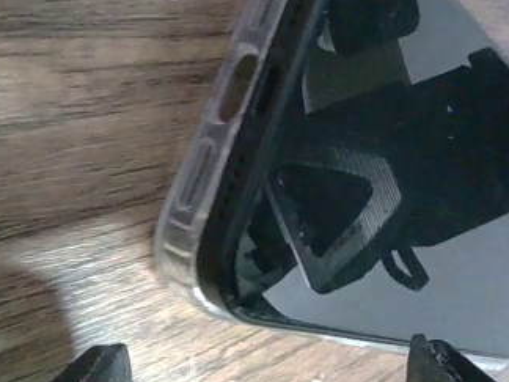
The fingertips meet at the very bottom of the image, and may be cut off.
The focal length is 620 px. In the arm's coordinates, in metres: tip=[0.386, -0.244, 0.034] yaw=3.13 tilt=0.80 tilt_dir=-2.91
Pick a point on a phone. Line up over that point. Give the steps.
Phone: pixel (376, 187)
Spot straight below the gripper: (174, 322)
Offset right in the image ~ 0.035 m
Offset up in the image ~ 0.021 m
Image right, in the arm's axes = (cos(yaw), sin(yaw)) = (cos(3.13), sin(3.13)) = (-1.000, 0.012)
Image up, in the arm's axes = (-sin(yaw), cos(yaw)) = (-0.012, -1.000)
Move = offset right * image right + offset up * image up = 0.035 * (-1.000, 0.012) + 0.021 * (-0.012, -1.000) = (-0.035, -0.021) m
Target = tip + move = (0.386, -0.244) + (-0.035, -0.021) = (0.351, -0.265) m
Length of the move = sqrt((-0.035)**2 + (-0.021)**2) = 0.041 m
Lined up before the move (within 0.02 m)? 0.041 >= 0.02, so no
